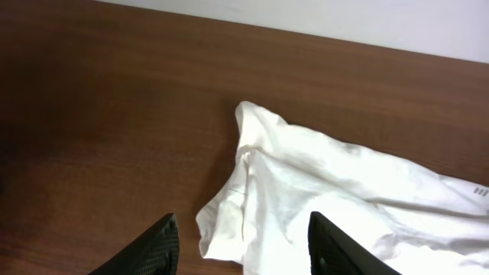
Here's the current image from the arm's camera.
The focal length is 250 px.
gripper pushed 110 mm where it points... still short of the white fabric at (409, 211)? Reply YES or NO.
YES
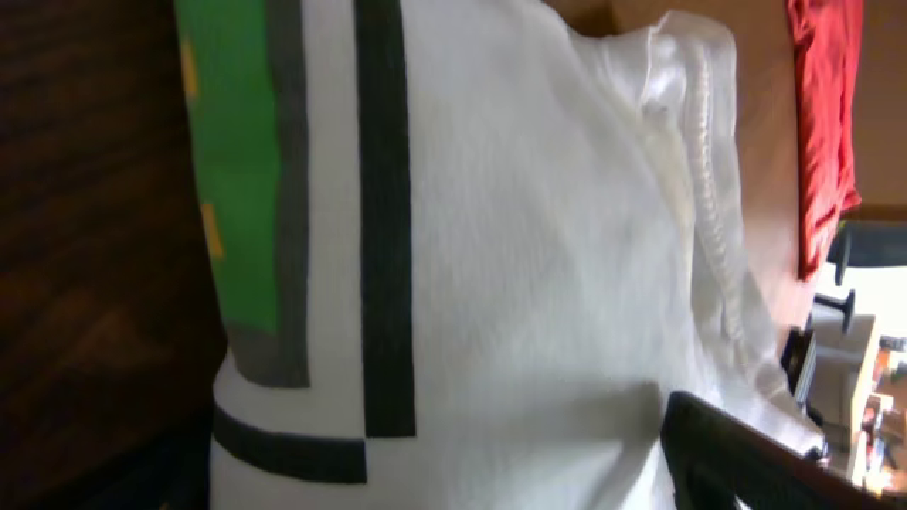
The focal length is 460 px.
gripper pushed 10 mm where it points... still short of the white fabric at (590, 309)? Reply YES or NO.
YES
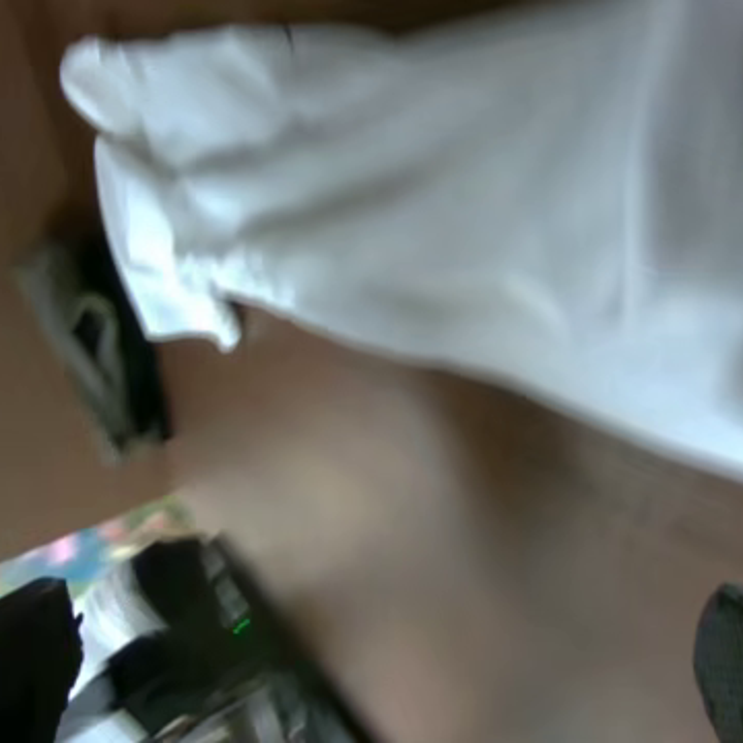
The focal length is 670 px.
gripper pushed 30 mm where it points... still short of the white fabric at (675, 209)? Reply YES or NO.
YES
